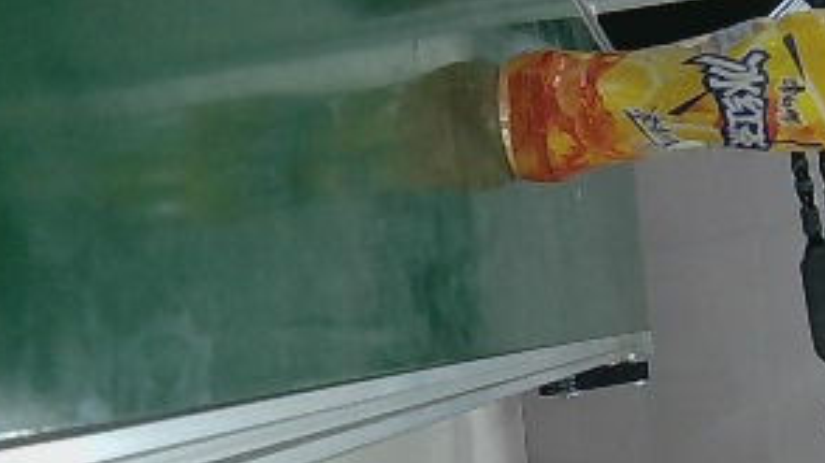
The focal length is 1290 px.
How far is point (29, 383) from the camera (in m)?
0.206
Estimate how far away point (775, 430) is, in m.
1.562
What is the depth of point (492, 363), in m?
0.556
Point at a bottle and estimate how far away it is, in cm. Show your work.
Position in the image: (809, 79)
Edge pixels: (720, 32), (734, 147)
Size in the image = sqrt((734 - 720)^2 + (147 - 32)^2) = 116 px
Physical size ≈ 5.7 cm
Distance from the camera = focal length * physical size / size in the image = 1290 * 5.7 / 116 = 63.4 cm
